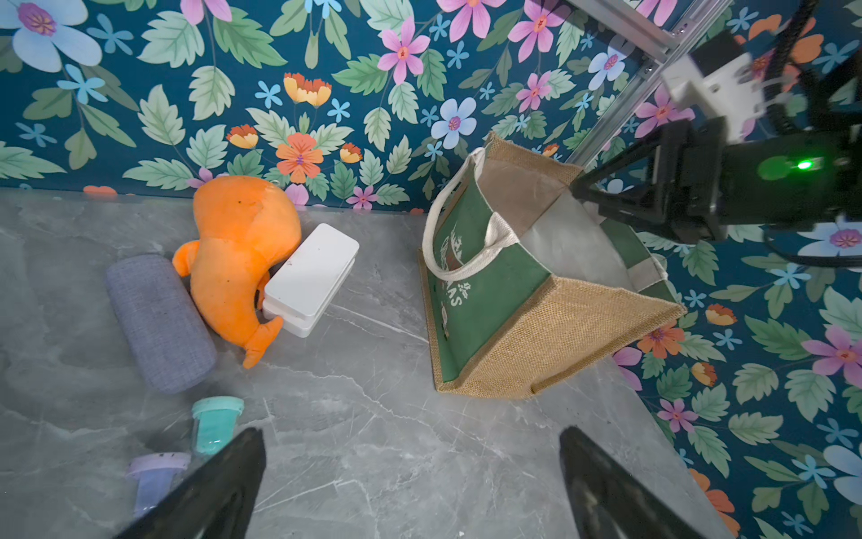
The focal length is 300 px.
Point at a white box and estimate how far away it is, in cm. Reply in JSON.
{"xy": [310, 275], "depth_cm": 38.1}
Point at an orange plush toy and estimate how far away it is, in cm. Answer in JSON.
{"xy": [243, 252], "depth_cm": 34.9}
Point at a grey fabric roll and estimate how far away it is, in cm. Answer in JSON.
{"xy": [158, 321], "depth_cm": 30.0}
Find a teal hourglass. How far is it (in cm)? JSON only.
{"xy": [216, 422], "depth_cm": 28.3}
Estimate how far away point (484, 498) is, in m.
0.365
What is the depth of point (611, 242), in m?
0.407
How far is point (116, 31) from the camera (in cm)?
30.2
